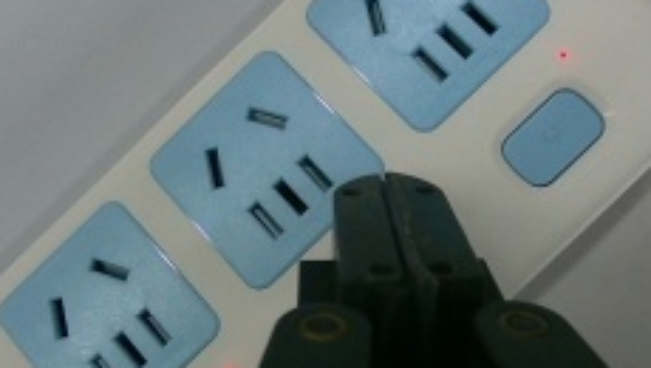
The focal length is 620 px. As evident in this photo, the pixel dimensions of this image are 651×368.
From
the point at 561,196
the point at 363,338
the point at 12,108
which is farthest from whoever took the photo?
the point at 12,108

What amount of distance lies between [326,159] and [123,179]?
4.1 cm

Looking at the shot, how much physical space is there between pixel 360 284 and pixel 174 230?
5.6cm

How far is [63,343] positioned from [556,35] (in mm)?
110

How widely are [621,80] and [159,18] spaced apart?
11.0 cm

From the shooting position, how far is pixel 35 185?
0.515ft

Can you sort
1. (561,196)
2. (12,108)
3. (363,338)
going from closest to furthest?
(363,338)
(561,196)
(12,108)

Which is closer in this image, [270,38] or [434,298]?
[434,298]

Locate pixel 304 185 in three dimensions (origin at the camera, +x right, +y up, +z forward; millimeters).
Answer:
(-4, 0, 116)

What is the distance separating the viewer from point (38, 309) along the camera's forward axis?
0.395 ft

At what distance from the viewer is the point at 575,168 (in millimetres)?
110

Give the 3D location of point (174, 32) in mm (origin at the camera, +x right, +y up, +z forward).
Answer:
(-39, 39, 157)

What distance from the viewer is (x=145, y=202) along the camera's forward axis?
0.393 feet

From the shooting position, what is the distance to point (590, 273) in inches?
5.34

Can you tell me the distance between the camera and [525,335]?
66 mm

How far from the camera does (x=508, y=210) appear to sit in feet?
0.36

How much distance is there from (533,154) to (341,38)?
0.138ft

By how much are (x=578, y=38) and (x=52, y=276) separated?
0.11 meters

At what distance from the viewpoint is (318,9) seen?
4.71 inches

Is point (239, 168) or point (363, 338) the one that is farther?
point (239, 168)

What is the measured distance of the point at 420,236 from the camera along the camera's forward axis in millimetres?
81

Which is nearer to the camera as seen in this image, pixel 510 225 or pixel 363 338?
pixel 363 338

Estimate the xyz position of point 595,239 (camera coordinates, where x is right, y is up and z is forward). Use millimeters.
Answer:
(61, -12, 136)
